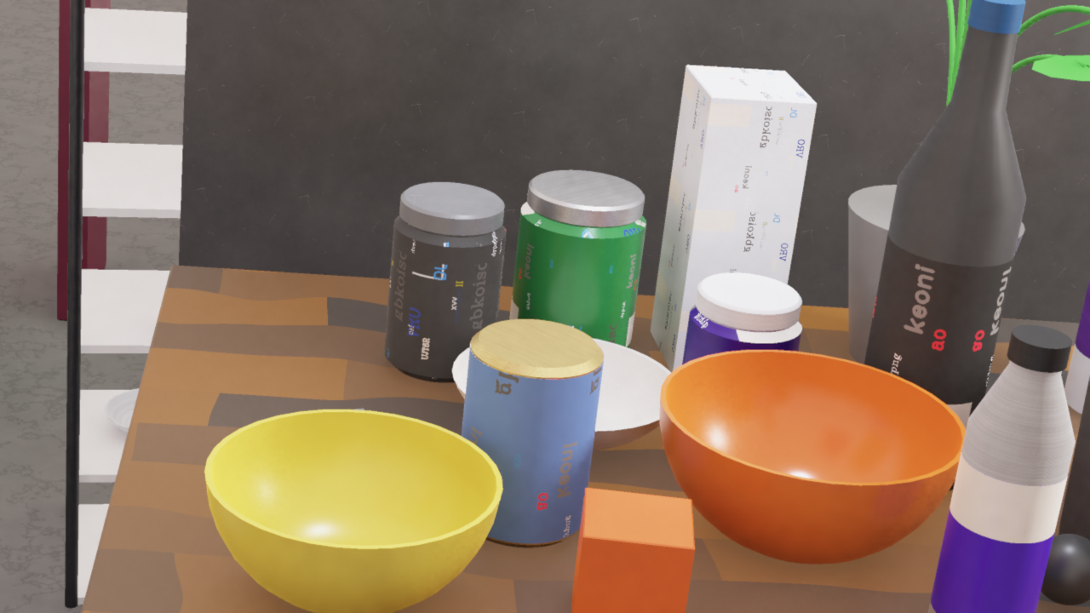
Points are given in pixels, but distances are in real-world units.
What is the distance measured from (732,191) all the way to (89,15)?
4.397 ft

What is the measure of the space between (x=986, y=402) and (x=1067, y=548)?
0.422ft

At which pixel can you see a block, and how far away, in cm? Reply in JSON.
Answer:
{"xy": [633, 553], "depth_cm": 94.9}

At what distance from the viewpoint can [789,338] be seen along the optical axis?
3.865 ft

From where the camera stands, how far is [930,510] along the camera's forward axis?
103.7 cm

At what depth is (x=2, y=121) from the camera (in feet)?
13.875

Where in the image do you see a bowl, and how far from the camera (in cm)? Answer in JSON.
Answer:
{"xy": [811, 440], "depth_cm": 115.4}

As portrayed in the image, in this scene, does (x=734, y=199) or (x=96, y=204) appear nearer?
(x=734, y=199)

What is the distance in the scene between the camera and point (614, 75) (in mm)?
1565

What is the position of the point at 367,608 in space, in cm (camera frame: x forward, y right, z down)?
(93.8, -8.8, 14.9)

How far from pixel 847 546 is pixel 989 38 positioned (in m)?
0.303

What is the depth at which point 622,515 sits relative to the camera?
0.970 m

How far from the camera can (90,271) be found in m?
2.521

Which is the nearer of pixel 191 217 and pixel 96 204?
pixel 191 217

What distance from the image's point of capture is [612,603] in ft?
3.148

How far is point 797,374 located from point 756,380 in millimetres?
26

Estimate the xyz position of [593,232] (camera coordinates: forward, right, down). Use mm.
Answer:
(1240, 32, -49)

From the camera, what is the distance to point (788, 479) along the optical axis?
997 mm

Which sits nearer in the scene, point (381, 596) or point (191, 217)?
point (381, 596)
